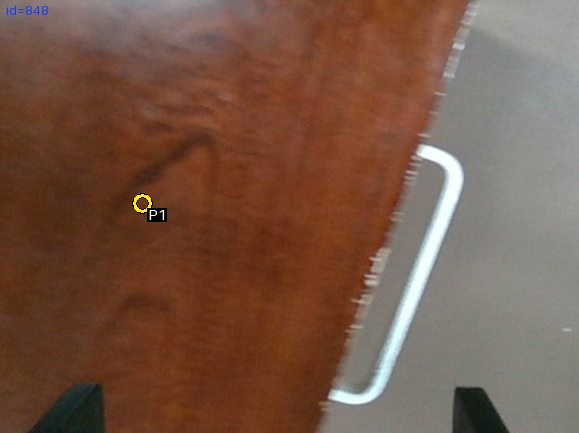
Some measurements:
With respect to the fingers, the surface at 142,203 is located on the left.
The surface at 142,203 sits 29.3 cm from the camera.
